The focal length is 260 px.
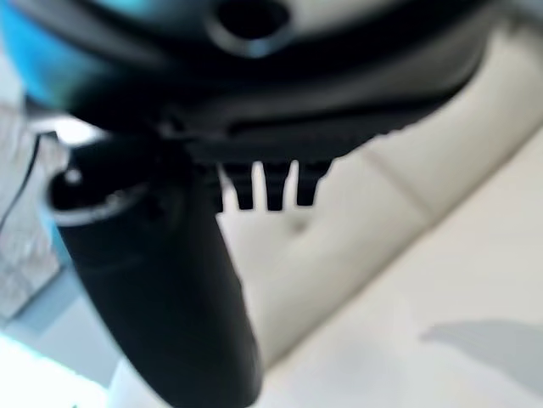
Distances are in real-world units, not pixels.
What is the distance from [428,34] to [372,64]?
0.010 metres

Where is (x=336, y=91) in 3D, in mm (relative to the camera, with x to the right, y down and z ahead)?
(13, -24, 51)

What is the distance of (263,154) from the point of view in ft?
0.216

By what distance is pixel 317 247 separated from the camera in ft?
1.598

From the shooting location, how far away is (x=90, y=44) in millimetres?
43

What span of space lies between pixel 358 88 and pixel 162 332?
0.070 m

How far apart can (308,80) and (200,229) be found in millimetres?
39

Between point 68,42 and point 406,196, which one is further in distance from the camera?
point 406,196

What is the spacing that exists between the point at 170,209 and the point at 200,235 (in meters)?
0.010

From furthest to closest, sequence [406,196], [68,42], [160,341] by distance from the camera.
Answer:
[406,196]
[160,341]
[68,42]

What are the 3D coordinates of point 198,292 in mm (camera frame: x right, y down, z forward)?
(-18, 19, 62)

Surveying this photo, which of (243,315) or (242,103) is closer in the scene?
(242,103)

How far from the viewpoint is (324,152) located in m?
0.067

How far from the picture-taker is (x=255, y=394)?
0.092m

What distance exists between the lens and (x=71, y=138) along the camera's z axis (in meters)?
0.051

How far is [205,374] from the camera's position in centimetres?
7.1

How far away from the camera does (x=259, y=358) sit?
3.73 inches

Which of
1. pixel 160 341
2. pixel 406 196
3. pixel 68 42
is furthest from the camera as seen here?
pixel 406 196

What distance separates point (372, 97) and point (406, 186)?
481 millimetres

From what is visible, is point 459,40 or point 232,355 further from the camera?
point 232,355

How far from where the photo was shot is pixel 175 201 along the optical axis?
55 millimetres

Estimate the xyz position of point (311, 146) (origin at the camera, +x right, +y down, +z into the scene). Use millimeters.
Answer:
(10, -17, 64)
